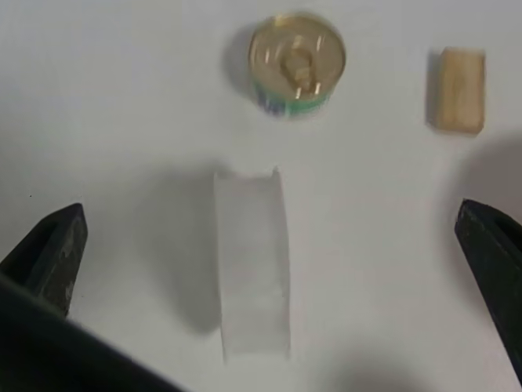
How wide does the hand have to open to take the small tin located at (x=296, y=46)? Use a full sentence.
Width-wise, the small tin located at (x=296, y=46) comes in at 65 mm.
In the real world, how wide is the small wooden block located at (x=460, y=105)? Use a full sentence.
From the image, the width of the small wooden block located at (x=460, y=105) is estimated at 33 mm.
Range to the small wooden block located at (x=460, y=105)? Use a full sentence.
The estimated depth of the small wooden block located at (x=460, y=105) from the camera is 354 mm.
